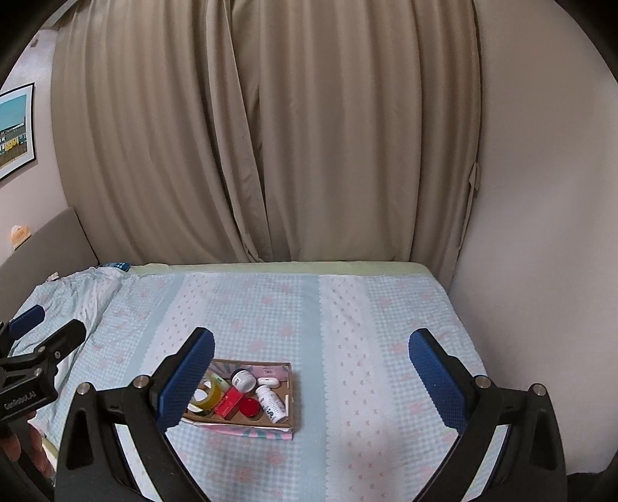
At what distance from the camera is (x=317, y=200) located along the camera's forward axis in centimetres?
88.2

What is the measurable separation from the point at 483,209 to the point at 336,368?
817 mm

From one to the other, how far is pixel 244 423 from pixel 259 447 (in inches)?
3.47

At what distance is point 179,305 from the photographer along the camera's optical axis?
2.615 ft

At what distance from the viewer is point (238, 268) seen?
97.9cm

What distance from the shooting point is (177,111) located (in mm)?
660

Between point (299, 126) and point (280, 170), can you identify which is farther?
point (280, 170)

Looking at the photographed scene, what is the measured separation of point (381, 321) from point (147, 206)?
3.589 feet

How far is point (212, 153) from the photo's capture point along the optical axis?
76.1 cm

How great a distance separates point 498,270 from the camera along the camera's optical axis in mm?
679

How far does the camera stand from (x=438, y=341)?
63.7cm

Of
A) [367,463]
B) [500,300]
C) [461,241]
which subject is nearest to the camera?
[367,463]

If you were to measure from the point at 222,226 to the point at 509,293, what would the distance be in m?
1.16

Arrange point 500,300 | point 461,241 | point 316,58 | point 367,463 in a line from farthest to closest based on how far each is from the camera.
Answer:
point 461,241 > point 500,300 > point 316,58 > point 367,463

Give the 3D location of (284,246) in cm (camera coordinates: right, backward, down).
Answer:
(-11.2, -105.8, -7.3)

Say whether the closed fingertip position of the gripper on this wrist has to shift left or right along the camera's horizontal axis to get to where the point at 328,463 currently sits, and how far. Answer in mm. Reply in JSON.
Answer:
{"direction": "right", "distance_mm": 40}

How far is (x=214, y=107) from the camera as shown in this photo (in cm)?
64.3

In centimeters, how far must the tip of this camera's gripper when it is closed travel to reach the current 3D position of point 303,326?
61.9

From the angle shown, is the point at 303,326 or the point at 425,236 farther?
the point at 425,236

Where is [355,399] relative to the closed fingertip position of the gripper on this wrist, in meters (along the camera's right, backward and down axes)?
(0.116, -0.398, 0.309)

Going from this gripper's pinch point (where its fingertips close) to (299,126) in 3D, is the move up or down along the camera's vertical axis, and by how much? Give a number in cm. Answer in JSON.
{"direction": "up", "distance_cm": 52.2}

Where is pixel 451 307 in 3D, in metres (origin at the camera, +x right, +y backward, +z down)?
(0.526, -0.762, 0.165)

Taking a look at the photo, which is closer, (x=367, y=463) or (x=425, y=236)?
(x=367, y=463)

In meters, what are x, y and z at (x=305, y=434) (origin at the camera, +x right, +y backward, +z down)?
(-0.011, -0.455, 0.403)

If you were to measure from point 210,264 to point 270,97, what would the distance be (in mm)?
742

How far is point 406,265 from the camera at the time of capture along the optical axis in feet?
3.21

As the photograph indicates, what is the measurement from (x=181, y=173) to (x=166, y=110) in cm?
28.0
